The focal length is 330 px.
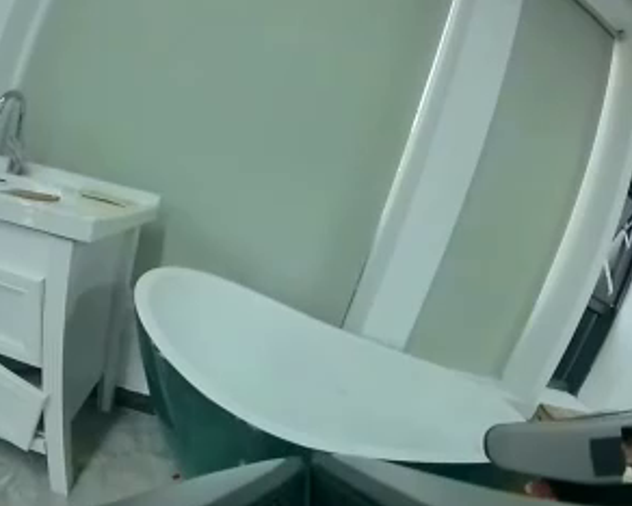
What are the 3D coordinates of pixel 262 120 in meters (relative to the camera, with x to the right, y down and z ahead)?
(-0.195, -0.503, 1.191)

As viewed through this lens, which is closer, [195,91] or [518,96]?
[195,91]

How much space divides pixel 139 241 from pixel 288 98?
78.4cm

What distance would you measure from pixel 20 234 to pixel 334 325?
1.154 metres

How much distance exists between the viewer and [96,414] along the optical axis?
3.219 ft

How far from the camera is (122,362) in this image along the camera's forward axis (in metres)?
1.052

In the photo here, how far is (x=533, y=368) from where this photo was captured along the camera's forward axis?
1.460 meters

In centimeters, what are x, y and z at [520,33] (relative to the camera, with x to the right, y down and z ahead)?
(95.1, -105.5, 127.6)

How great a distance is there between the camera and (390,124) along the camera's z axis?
1.289 meters

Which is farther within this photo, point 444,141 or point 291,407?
point 444,141

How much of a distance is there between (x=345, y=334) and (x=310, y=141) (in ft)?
2.413

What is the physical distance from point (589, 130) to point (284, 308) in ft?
6.038

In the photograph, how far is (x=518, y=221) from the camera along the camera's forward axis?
1438mm

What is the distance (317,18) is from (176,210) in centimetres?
92.5

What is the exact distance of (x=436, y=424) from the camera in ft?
3.342

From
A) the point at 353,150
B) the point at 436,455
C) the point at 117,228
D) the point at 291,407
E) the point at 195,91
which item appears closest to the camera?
the point at 436,455

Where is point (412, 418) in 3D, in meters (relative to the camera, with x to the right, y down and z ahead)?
(0.350, 0.586, 1.048)

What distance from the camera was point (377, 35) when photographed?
1.215 m

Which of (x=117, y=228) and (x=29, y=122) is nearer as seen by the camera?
(x=117, y=228)

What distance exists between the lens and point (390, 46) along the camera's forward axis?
1.233 m

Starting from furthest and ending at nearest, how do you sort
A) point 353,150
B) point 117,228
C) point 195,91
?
point 353,150 → point 195,91 → point 117,228

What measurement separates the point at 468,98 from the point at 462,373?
1.279 m

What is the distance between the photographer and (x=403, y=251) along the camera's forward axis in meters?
1.203
